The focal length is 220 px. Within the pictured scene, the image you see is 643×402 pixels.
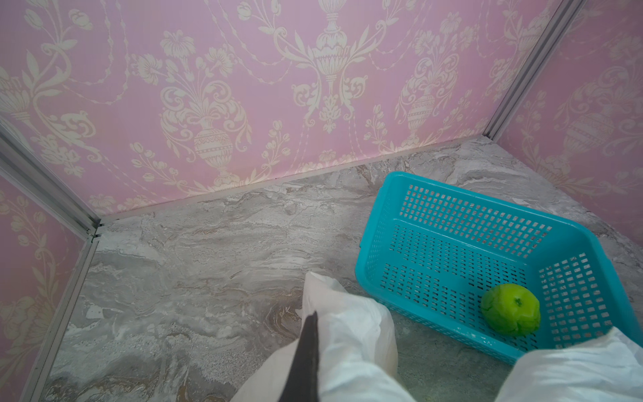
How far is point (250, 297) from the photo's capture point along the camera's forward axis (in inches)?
16.32

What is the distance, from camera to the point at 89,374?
339 mm

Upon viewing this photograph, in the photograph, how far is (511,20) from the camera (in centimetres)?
55.5

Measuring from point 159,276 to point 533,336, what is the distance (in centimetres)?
67.8

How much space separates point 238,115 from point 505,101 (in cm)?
82.6

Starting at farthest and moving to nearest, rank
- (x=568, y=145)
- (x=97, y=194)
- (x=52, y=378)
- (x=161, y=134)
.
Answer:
(x=568, y=145)
(x=97, y=194)
(x=161, y=134)
(x=52, y=378)

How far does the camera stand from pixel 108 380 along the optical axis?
33.4cm

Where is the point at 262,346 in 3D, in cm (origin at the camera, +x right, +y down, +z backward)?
(-9.2, 22.5, -36.4)

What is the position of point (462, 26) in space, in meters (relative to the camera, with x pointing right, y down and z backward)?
(0.337, -0.374, -0.526)

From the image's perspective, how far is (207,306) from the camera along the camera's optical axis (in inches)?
15.93

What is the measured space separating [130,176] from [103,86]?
0.189 metres

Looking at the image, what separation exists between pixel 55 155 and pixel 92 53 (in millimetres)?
220

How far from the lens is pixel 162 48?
38.6cm

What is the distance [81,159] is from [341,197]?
563 mm

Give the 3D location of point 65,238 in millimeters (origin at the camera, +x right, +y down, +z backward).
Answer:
(-553, 84, -491)

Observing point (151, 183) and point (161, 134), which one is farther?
point (151, 183)

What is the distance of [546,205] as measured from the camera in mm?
573

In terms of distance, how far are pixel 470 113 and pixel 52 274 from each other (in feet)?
3.715

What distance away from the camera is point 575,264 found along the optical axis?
0.395 meters

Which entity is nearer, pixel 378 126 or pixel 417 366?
pixel 417 366

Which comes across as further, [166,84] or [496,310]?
[166,84]

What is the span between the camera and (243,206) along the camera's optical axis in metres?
0.558

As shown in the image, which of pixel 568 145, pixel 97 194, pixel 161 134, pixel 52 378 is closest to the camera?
pixel 52 378
